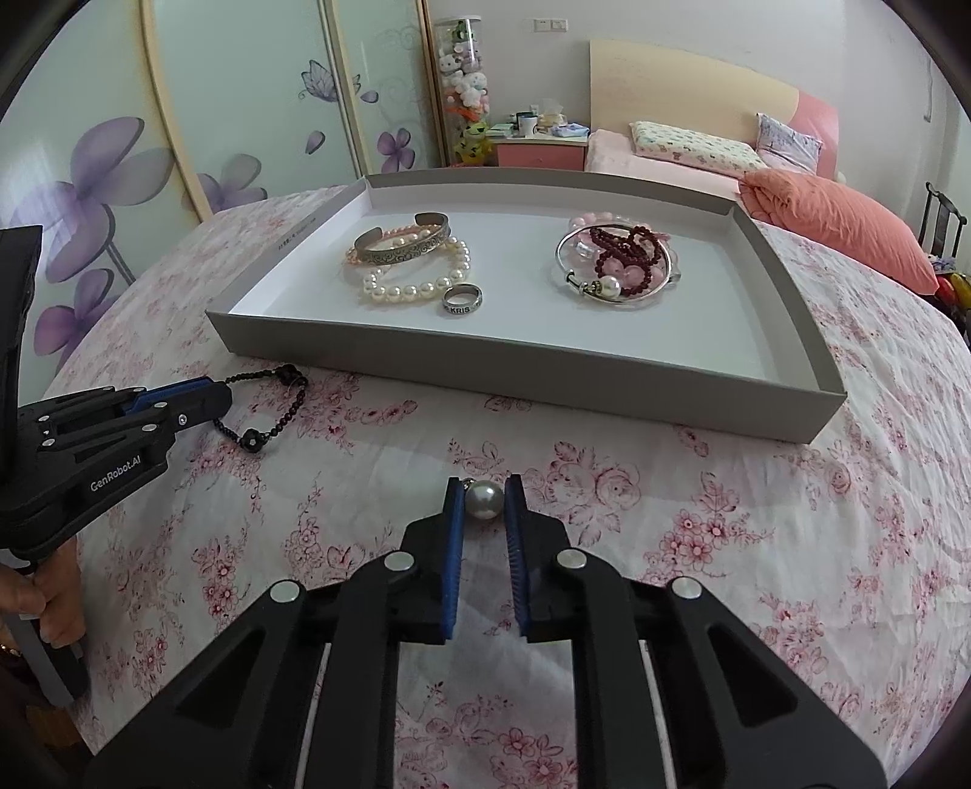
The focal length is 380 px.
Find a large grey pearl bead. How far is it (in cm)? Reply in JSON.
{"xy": [483, 497], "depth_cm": 12.0}
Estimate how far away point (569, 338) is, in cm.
17.6
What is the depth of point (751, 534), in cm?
10.6
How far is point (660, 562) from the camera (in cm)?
10.7
